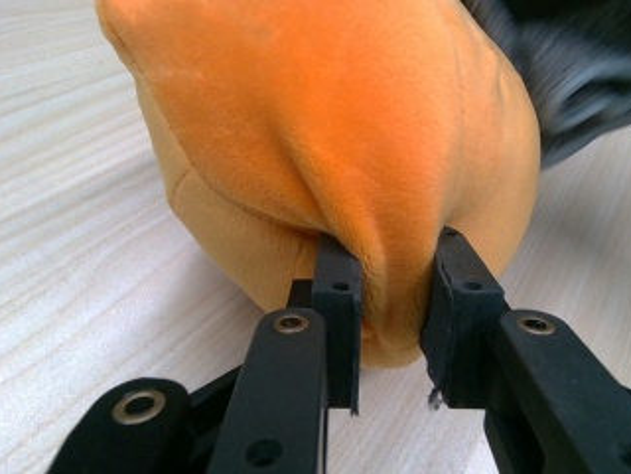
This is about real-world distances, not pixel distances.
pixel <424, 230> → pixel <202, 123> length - 49 mm.
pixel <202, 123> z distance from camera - 87 mm.
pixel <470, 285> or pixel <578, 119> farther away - Pixel <578, 119>.
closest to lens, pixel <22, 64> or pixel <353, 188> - Pixel <353, 188>.
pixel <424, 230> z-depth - 83 mm.
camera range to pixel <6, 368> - 139 mm.
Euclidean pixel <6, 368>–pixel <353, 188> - 127 mm.
